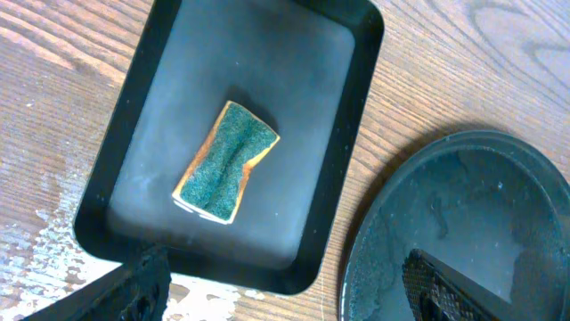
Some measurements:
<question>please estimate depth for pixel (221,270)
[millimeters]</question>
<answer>252 mm</answer>
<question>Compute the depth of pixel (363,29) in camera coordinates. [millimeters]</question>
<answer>289 mm</answer>
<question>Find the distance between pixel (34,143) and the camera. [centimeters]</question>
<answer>22.2 cm</answer>
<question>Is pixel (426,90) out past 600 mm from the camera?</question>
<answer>no</answer>
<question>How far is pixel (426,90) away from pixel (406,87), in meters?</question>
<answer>0.027 m</answer>
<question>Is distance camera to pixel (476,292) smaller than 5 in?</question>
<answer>yes</answer>
